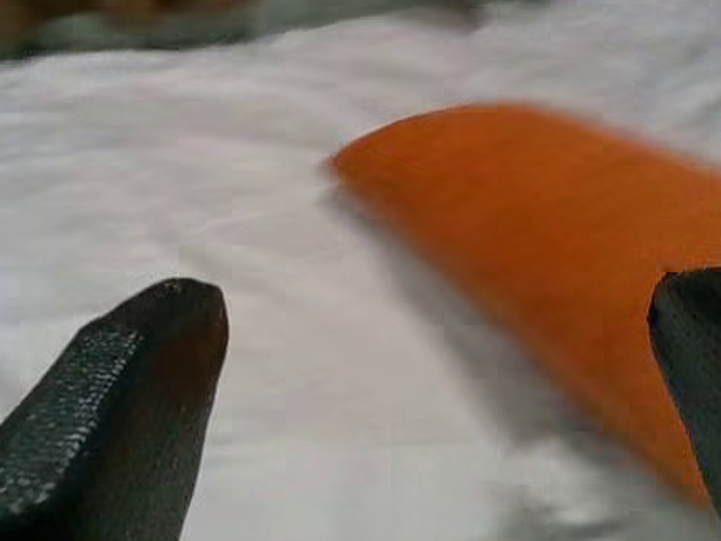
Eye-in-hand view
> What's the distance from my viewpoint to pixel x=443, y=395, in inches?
18.0 in
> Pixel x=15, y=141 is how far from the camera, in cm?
87.4 cm
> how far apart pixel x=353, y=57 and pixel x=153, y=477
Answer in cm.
94.4 cm
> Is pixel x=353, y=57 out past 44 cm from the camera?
yes
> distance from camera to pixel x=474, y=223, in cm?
45.8 cm
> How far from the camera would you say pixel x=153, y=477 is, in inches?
3.0 in
